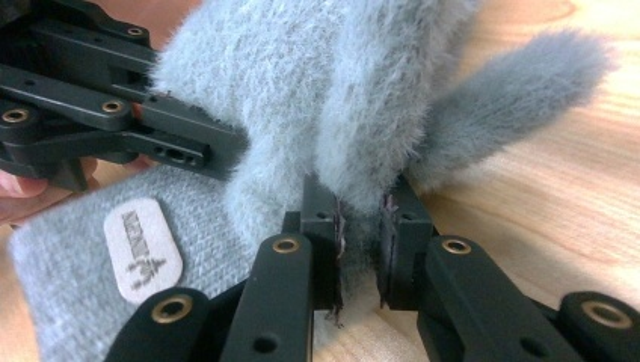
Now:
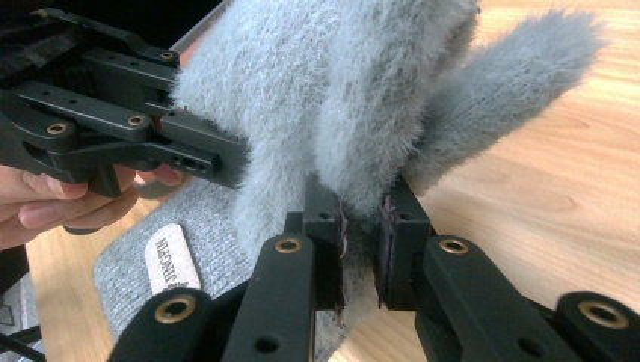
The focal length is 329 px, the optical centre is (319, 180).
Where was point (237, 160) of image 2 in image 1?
moved
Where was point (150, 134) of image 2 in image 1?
moved
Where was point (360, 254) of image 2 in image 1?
moved
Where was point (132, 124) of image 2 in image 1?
moved
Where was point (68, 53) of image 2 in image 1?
moved
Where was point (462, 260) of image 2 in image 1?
on the gripper
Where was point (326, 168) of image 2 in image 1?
moved
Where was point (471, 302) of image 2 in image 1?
on the gripper
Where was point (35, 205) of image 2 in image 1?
out of view
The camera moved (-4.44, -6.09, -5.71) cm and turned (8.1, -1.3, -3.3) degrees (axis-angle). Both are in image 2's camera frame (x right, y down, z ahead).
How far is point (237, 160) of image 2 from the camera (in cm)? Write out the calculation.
In image 1: it moved, so can't triangulate
Depth ≈ 12.7 cm
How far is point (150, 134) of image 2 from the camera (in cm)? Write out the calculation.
In image 1: it moved, so can't triangulate
Depth ≈ 12.0 cm
